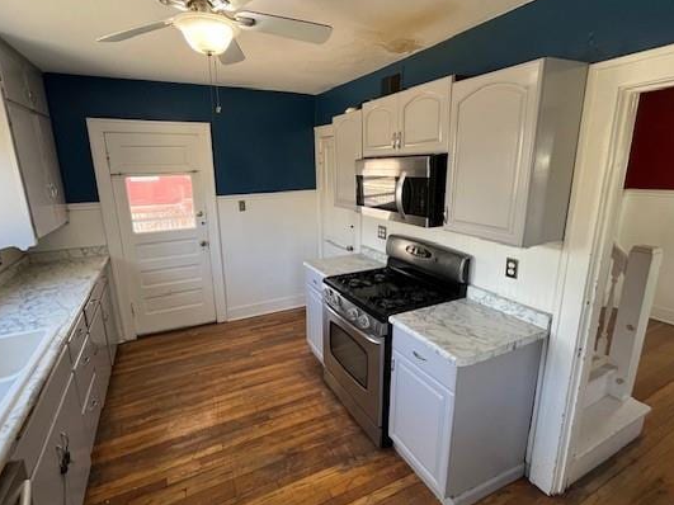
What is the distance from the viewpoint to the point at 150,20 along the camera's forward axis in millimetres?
1725

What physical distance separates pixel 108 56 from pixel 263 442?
2786mm

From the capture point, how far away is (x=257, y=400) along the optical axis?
2.51 metres

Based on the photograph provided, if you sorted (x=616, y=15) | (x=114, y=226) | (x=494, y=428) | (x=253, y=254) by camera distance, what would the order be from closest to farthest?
(x=616, y=15), (x=494, y=428), (x=114, y=226), (x=253, y=254)

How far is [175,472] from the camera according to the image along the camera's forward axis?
1907mm

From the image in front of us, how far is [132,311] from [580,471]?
3.64m

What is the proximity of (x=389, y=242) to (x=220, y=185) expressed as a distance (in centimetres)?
187

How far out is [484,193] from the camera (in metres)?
1.65

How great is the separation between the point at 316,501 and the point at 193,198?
8.97 ft

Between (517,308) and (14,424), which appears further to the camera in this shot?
(517,308)

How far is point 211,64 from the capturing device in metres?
2.49

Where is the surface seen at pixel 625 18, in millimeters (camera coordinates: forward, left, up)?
(1370, -1100, 905)

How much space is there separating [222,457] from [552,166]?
2318 mm

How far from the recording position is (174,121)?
3049mm

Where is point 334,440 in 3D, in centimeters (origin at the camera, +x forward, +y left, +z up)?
(217, 3, -118)

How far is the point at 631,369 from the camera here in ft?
7.64

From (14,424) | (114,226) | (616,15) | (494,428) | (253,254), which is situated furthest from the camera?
(253,254)

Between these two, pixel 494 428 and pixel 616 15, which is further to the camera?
pixel 494 428

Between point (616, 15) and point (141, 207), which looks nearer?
point (616, 15)

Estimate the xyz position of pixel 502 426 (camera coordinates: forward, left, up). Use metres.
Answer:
(1.80, -0.82, -0.88)

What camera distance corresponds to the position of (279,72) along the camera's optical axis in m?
2.77

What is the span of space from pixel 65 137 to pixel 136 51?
120cm

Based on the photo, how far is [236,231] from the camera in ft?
11.8
